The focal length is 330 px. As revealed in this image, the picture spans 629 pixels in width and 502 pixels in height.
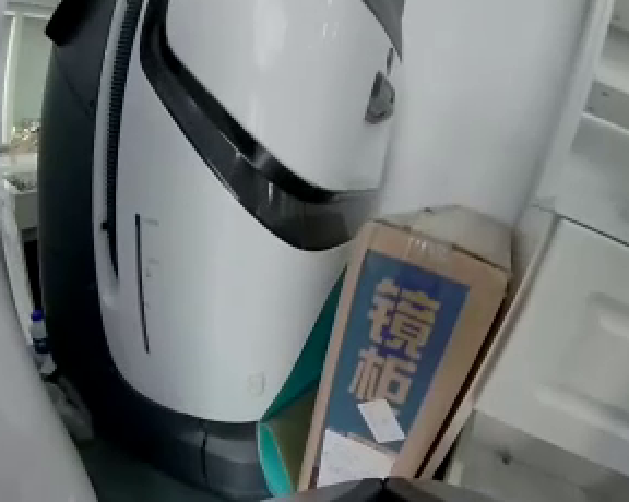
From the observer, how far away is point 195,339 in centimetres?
51.6

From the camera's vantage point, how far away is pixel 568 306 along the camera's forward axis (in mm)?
239

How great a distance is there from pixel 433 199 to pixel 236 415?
2.328ft

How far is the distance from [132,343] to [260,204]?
349mm

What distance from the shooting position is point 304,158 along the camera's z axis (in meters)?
0.48

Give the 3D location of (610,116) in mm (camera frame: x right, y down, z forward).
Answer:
(634, -345, 562)

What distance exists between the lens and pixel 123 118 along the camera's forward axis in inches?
18.83

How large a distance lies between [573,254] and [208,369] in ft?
1.76

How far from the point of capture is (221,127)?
450 mm

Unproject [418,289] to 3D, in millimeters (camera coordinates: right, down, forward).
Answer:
(98, 35, 302)

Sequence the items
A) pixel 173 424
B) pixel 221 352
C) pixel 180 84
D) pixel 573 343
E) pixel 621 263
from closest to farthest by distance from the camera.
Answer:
pixel 621 263 → pixel 573 343 → pixel 180 84 → pixel 221 352 → pixel 173 424

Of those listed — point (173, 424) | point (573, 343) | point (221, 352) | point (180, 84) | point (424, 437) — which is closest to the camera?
point (573, 343)

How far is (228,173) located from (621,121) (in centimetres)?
81.1

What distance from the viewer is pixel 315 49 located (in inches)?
17.30

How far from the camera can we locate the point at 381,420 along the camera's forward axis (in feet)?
1.15

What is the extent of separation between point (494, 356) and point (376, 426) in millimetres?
171

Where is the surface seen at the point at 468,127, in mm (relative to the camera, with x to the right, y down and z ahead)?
(377, -331, 788)

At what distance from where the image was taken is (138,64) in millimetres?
456

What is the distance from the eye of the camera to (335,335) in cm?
36.0

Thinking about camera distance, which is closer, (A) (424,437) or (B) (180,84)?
(A) (424,437)

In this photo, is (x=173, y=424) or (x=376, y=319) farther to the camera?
(x=173, y=424)

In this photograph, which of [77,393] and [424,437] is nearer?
[424,437]

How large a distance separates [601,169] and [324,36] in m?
0.69
